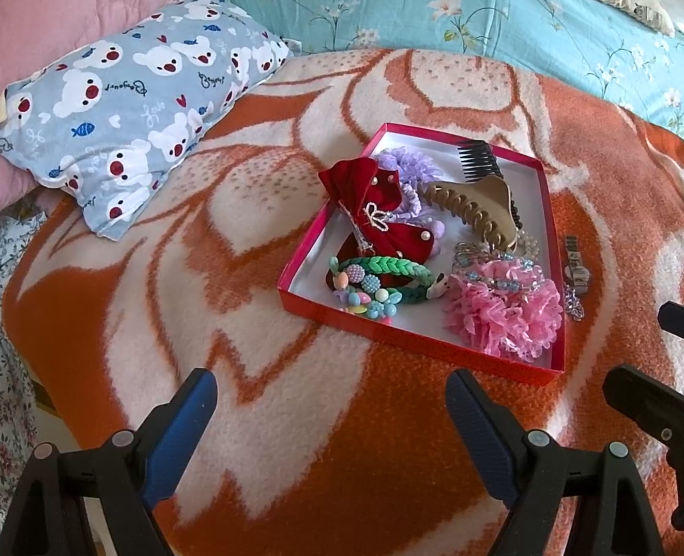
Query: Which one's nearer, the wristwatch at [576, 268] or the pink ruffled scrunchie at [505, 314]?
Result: The pink ruffled scrunchie
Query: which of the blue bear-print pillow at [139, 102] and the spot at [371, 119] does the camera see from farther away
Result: The spot at [371, 119]
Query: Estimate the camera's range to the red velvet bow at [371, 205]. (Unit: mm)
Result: 264 mm
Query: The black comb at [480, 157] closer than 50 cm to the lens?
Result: Yes
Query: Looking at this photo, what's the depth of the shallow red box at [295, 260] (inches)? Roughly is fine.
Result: 9 in
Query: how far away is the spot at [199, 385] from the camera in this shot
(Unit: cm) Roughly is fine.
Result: 9 cm
